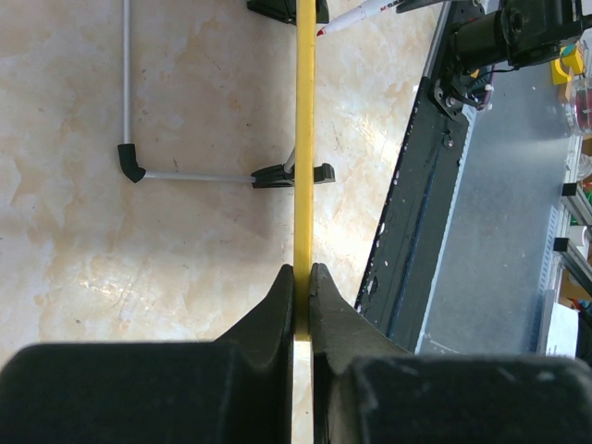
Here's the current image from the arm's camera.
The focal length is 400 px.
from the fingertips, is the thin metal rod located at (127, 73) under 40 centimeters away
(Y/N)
Y

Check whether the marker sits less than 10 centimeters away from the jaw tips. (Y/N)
N

